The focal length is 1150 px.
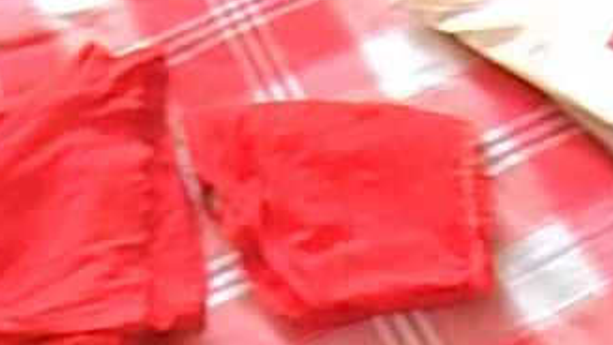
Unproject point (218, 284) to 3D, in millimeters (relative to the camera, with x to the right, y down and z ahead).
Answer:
(-61, 77, 799)

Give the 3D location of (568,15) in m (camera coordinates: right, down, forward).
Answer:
(0.191, -0.114, 0.849)

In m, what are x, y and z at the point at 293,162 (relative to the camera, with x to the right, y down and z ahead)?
(-0.009, -0.007, 0.819)

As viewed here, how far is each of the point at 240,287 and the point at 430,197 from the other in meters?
0.146

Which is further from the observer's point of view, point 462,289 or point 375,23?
point 375,23

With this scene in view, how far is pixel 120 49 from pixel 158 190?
130 millimetres

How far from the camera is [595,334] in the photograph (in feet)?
2.543

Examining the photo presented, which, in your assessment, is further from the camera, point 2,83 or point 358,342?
point 2,83

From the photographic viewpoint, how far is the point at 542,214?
0.817 meters

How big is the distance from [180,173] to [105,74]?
0.094 m

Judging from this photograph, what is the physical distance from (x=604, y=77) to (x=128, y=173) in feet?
1.134

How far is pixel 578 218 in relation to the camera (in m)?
0.812

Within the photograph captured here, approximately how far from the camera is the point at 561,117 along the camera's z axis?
0.841m

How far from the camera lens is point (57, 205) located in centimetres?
80.8

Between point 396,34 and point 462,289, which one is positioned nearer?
point 462,289

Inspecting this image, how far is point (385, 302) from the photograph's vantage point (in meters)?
0.781

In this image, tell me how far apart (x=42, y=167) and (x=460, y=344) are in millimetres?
317

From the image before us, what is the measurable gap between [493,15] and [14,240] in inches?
15.21

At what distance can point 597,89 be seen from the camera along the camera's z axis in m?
0.827

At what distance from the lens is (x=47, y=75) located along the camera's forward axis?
35.04 inches

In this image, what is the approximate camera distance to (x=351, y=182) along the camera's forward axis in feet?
2.677
